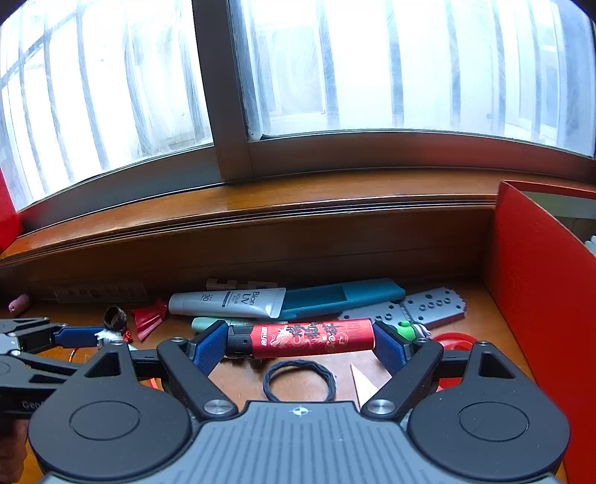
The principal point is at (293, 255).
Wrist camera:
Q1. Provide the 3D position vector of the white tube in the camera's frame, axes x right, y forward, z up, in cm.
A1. -5.0, 25.9, -4.1

